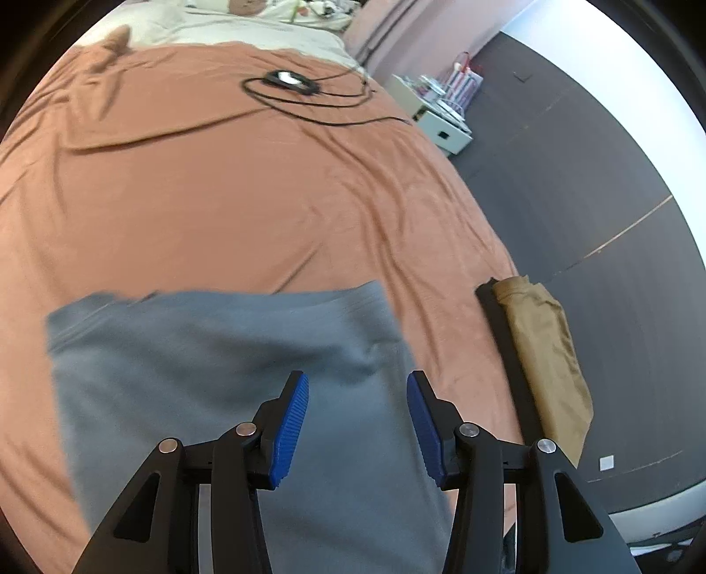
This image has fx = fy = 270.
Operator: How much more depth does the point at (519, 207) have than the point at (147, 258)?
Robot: 92.0 centimetres.
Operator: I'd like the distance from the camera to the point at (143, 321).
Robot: 13.6 centimetres.
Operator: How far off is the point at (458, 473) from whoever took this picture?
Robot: 6.1 centimetres.
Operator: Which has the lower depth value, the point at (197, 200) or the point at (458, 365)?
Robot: The point at (197, 200).
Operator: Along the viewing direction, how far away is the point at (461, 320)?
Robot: 32.1 centimetres.
